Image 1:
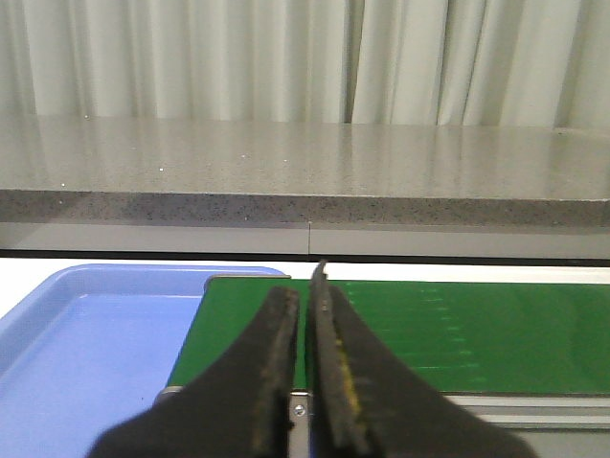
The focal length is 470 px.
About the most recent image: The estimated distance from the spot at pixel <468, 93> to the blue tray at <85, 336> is 0.878m.
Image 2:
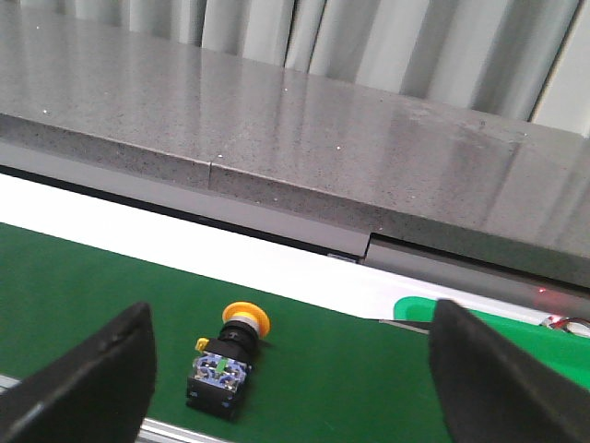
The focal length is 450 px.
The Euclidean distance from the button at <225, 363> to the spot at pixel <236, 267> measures 0.229m.
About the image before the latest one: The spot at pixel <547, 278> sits 0.578m from the camera.
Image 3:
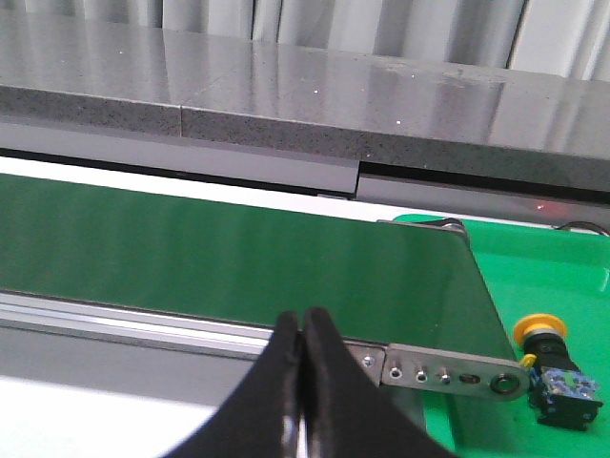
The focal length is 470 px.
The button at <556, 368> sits 0.309m from the camera.
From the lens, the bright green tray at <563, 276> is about 0.452m away.
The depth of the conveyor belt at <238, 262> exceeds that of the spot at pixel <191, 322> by 0.049m.
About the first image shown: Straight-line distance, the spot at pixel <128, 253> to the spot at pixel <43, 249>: 0.111m.
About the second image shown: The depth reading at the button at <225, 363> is 0.307m.
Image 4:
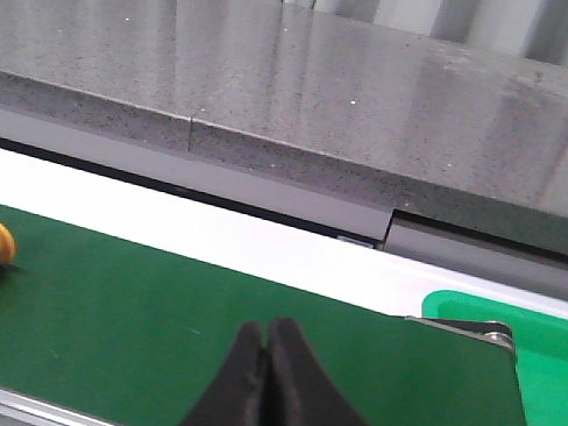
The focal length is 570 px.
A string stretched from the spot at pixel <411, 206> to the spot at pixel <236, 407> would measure 0.478m.
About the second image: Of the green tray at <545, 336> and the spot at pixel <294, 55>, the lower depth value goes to the green tray at <545, 336>.
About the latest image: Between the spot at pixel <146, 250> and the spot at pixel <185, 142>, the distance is 0.179m.
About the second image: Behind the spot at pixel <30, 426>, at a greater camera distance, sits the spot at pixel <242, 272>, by 0.462m.
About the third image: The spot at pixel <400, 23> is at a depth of 0.935m.
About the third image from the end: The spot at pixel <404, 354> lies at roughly 0.369m from the camera.
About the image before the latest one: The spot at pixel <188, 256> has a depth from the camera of 0.319m.
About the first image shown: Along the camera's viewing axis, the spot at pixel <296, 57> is 1.006m out.
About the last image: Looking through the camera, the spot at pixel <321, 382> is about 0.088m away.
